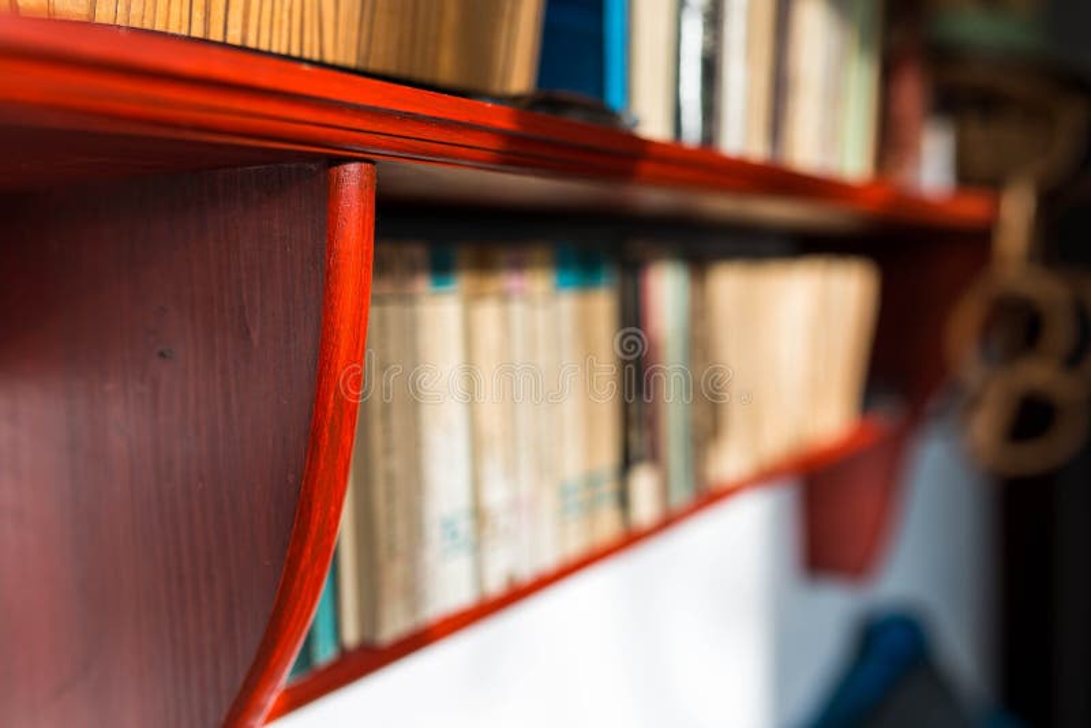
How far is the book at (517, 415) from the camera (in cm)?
68.4
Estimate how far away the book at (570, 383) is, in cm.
73.3
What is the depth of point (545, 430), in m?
0.706
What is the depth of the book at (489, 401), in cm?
65.5
